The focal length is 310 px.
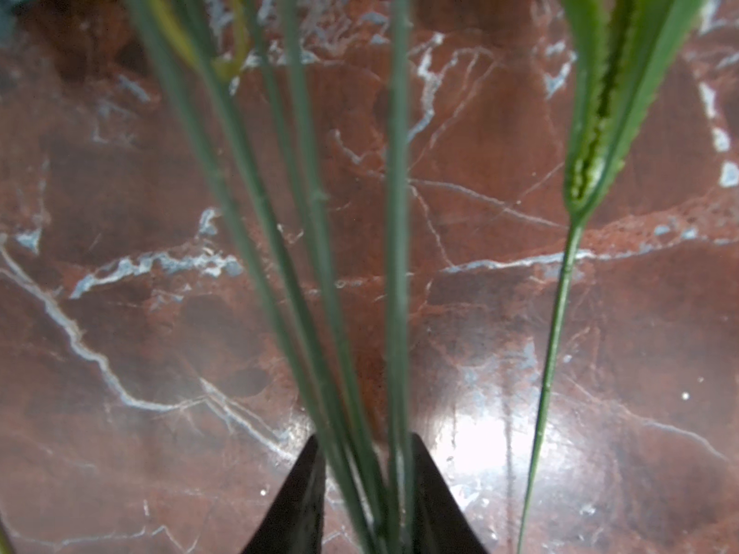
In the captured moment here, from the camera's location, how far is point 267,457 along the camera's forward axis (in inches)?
4.10

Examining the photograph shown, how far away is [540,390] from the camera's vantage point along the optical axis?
99 millimetres

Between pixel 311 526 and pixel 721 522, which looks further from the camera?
pixel 721 522

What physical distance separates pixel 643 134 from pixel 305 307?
105 mm

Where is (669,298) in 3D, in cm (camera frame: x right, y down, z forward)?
(8.9, 0.6, 9.4)

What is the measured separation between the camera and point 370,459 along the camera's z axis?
0.100m

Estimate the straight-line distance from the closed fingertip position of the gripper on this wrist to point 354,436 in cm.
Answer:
0.6

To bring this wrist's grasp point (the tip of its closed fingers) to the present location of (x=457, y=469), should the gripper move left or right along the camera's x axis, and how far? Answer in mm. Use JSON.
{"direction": "right", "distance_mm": 32}

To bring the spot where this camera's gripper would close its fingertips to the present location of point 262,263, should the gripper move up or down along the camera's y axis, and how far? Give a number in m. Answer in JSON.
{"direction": "up", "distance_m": 0.054}

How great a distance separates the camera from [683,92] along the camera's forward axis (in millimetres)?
84

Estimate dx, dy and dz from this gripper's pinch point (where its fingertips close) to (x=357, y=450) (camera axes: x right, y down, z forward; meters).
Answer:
(-0.002, 0.002, 0.006)

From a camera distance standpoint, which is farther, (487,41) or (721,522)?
(721,522)

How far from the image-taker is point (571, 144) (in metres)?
0.087

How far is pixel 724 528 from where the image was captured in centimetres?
10.6

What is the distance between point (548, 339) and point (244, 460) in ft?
0.346

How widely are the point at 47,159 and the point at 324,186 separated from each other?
8.2 cm

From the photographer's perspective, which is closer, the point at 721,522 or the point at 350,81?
the point at 350,81

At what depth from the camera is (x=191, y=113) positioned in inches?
3.41

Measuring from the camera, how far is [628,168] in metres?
0.088

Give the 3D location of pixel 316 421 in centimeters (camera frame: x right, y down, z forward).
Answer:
(-1.7, 4.4, 10.1)

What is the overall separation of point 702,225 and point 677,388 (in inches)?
1.84

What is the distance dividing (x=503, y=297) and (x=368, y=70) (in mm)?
72

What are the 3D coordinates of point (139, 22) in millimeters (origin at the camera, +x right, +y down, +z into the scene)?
(-63, -65, 83)

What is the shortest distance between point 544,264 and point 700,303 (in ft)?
0.157

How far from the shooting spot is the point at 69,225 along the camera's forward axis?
0.092m
